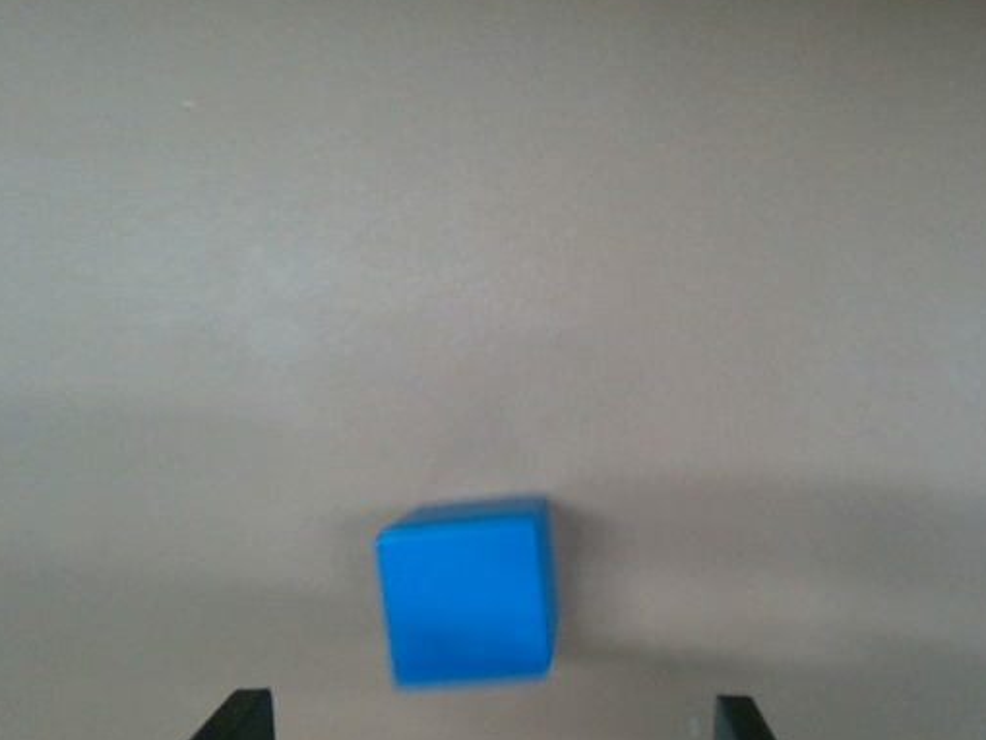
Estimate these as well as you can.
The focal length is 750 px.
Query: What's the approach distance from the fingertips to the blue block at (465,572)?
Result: Looks like 63 mm.
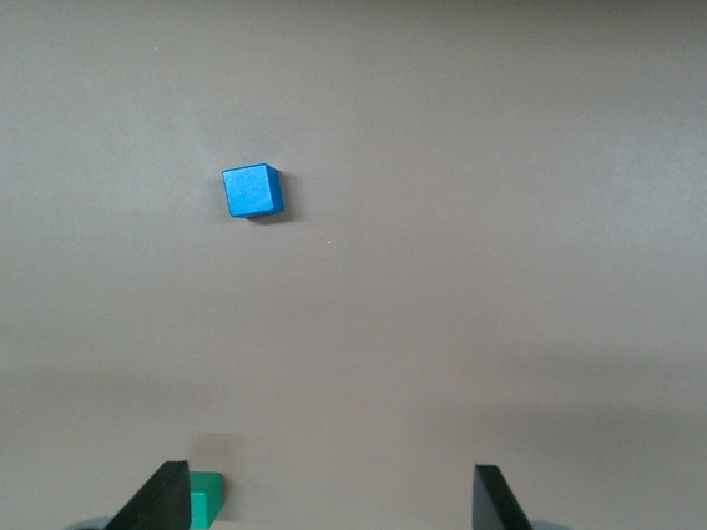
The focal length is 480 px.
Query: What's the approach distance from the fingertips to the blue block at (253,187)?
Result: Looks like 365 mm.
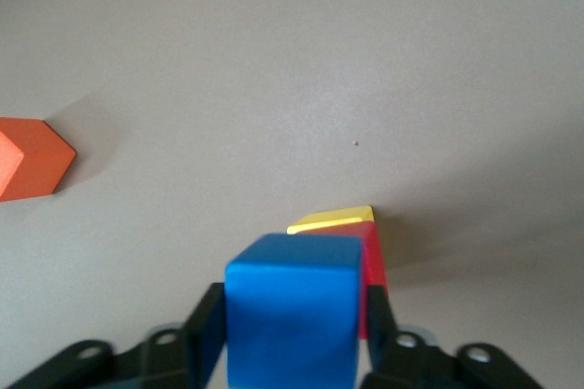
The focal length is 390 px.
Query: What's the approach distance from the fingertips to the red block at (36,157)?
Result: Looks like 145 mm.
